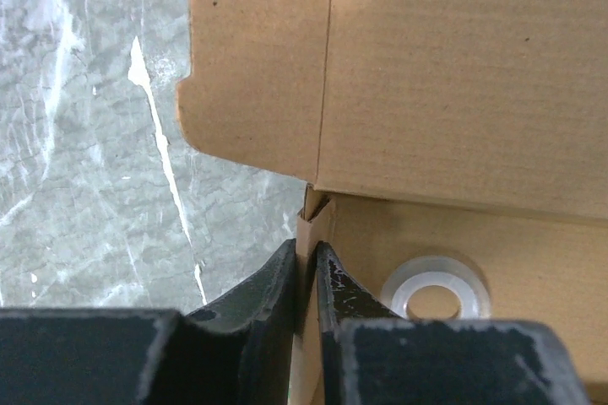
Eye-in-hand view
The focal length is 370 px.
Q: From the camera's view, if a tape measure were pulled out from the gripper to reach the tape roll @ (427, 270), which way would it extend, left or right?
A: right
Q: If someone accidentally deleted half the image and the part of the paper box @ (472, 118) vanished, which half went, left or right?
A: right
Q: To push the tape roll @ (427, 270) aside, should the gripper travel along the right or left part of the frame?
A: right
